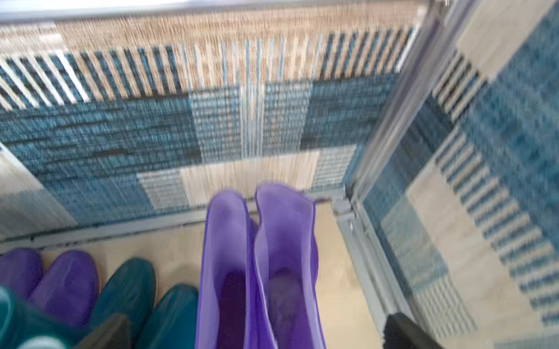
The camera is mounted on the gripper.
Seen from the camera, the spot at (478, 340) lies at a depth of 0.377 m.
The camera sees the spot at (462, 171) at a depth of 0.366 m.
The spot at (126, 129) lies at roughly 0.367 m from the camera.
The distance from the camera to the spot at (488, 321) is 0.358 m.
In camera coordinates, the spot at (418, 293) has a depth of 0.481 m.
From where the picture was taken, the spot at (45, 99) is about 0.305 m away.
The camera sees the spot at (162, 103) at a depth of 0.353 m.
